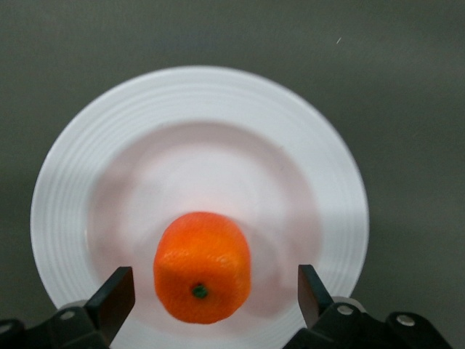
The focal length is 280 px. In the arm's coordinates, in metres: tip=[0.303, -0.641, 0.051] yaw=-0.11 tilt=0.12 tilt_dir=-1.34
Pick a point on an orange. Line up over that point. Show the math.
Orange: at (203, 267)
Going straight down, the gripper lands at: (217, 284)
Gap right in the image ≈ -0.008 m
Gap up in the image ≈ 0.014 m
Image right, in the arm's axes = (cos(yaw), sin(yaw)) = (cos(-0.11), sin(-0.11)) = (0.994, -0.110)
Image up, in the arm's axes = (-sin(yaw), cos(yaw)) = (0.110, 0.994)
Move = gap right × image right + gap up × image up = -0.008 × (0.994, -0.110) + 0.014 × (0.110, 0.994) = (-0.006, 0.015) m
Target = tip + move = (0.303, -0.641) + (-0.006, 0.015) = (0.297, -0.626) m
Distance to move = √((-0.006)² + 0.015²) = 0.016 m
Lined up to begin with (within 0.02 m)? 0.016 < 0.02, so yes
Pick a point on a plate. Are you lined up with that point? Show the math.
Plate: at (200, 102)
Going straight down, the gripper lands at: (217, 284)
Gap right in the image ≈ -0.008 m
Gap up in the image ≈ 0.105 m
Image right, in the arm's axes = (cos(yaw), sin(yaw)) = (cos(-0.11), sin(-0.11)) = (0.994, -0.110)
Image up, in the arm's axes = (-sin(yaw), cos(yaw)) = (0.110, 0.994)
Move = gap right × image right + gap up × image up = -0.008 × (0.994, -0.110) + 0.105 × (0.110, 0.994) = (0.004, 0.105) m
Target = tip + move = (0.303, -0.641) + (0.004, 0.105) = (0.307, -0.536) m
Distance to move = √(0.004² + 0.105²) = 0.105 m
Lined up (within 0.02 m)? 0.105 ≥ 0.02, so no
